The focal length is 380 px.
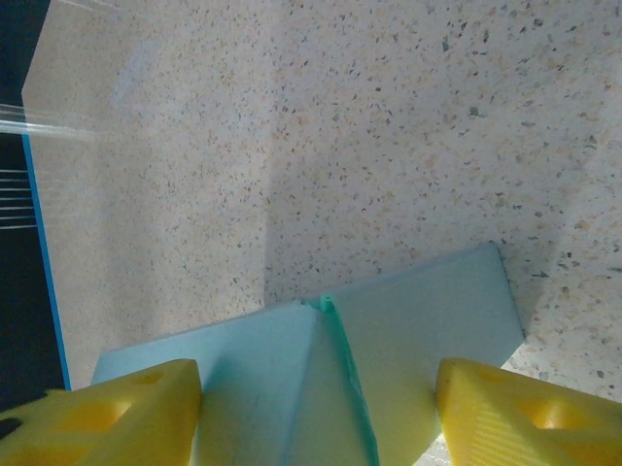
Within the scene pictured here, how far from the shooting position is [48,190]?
2.020ft

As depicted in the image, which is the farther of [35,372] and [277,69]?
[35,372]

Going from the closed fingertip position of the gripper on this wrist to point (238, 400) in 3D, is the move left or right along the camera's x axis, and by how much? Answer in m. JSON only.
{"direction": "left", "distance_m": 0.017}

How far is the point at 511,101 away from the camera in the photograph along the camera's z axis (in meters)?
0.142

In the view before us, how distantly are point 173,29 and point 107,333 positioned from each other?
0.365 meters

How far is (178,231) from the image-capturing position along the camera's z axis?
326 mm

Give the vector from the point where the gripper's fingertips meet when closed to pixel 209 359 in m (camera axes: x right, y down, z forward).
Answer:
(-0.028, -0.003, 0.004)

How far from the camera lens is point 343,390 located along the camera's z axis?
76 millimetres

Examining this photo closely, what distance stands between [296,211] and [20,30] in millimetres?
609

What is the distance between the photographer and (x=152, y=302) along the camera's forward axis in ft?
1.225

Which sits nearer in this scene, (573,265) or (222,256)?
(573,265)

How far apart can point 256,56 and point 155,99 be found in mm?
140

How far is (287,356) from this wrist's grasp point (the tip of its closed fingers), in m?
0.021

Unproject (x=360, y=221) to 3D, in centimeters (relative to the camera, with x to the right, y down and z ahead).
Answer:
(2.4, -0.8, 19.4)

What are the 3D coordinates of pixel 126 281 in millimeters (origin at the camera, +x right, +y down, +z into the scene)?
(-203, 48, 414)

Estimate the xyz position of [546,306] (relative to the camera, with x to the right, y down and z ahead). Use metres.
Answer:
(0.087, 0.026, 0.140)

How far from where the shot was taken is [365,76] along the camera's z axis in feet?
0.606

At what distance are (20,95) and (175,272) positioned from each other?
62.2 centimetres

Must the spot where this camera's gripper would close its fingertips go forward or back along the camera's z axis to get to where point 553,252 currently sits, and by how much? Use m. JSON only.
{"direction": "forward", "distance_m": 0.044}

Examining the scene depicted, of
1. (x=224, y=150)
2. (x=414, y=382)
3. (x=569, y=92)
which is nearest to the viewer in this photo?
(x=414, y=382)

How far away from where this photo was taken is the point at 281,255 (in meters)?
0.238

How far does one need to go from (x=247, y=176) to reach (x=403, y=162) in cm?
11.7

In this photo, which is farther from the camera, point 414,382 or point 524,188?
point 524,188

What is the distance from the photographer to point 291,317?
0.080m

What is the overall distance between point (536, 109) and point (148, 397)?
151 millimetres

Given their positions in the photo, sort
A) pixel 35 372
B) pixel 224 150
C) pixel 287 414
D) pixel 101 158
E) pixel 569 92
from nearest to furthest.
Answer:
pixel 287 414 < pixel 569 92 < pixel 224 150 < pixel 101 158 < pixel 35 372

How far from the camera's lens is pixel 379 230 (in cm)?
18.7
